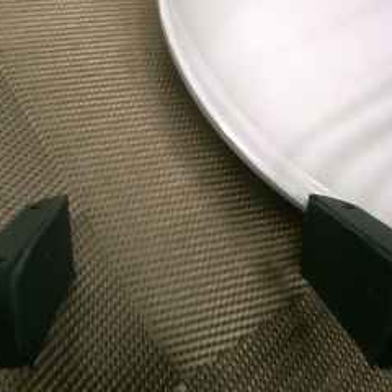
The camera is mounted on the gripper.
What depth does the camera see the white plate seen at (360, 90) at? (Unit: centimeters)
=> Roughly 14.5 cm from the viewpoint.
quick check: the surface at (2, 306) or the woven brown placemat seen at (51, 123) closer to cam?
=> The surface at (2, 306) is nearer.
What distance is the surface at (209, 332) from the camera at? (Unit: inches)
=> 4.2 in or so.
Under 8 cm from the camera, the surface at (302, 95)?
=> Nope
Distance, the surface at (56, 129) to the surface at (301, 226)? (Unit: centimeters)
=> roughly 8.9 cm
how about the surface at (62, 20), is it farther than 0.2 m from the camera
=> Nope
